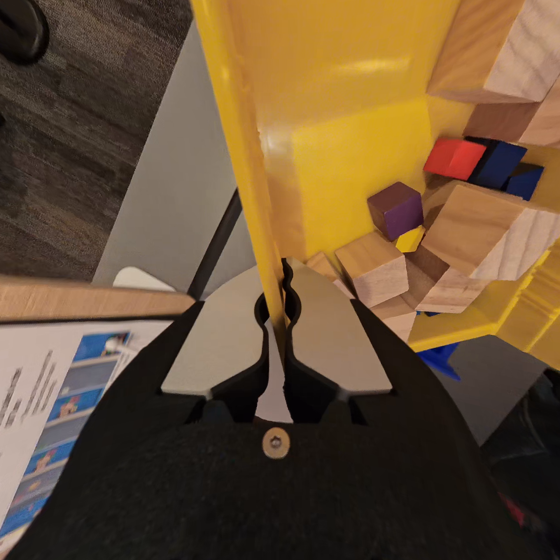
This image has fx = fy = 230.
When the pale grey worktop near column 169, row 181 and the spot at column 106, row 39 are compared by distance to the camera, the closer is the pale grey worktop near column 169, row 181.
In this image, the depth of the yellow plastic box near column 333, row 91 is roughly 13.0 centimetres.
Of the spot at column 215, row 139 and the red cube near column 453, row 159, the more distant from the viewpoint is the spot at column 215, row 139.
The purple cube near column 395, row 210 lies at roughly 15.0 centimetres from the camera.
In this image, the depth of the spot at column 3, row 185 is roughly 105.9 centimetres.
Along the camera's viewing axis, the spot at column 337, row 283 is 16.9 centimetres out.
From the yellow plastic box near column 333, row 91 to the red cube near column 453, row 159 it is 8.2 centimetres.
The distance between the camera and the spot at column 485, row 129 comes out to 14.0 centimetres.
